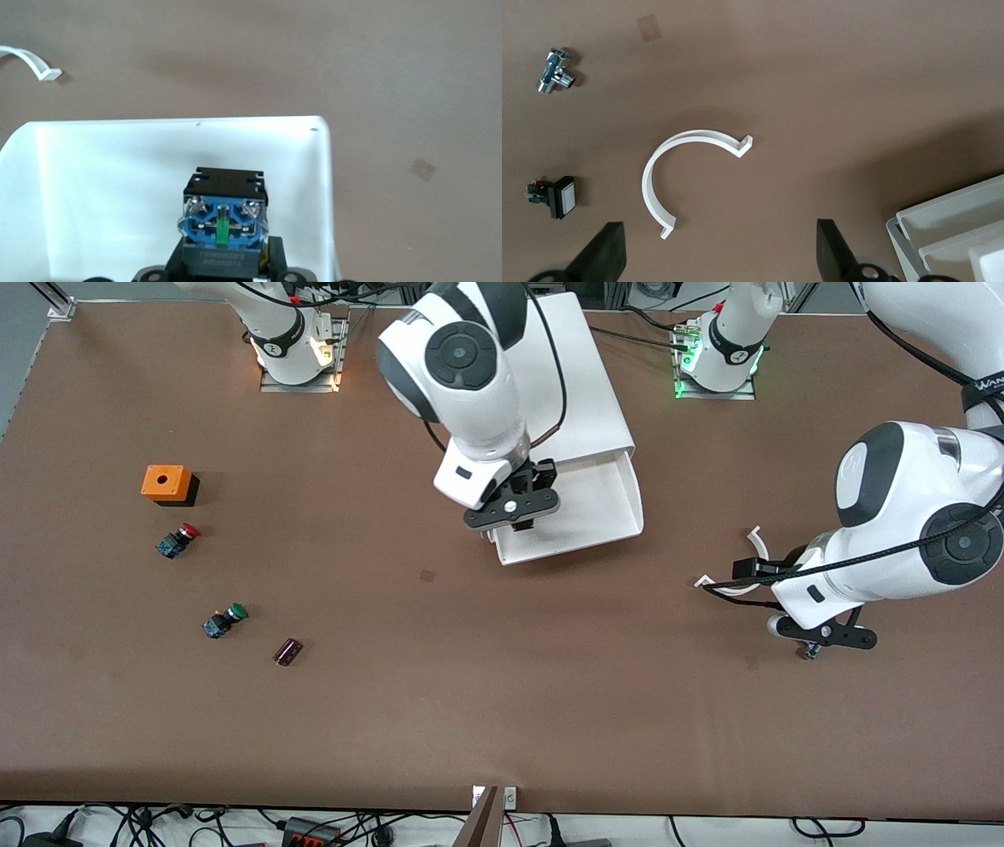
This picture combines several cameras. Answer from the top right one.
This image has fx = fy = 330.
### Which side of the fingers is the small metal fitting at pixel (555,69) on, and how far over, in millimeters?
225 millimeters left, approximately.

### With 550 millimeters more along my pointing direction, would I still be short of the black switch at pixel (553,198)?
No.

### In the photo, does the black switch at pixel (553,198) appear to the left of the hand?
Yes.

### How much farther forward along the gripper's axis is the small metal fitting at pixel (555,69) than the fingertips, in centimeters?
Approximately 24.5 centimeters.

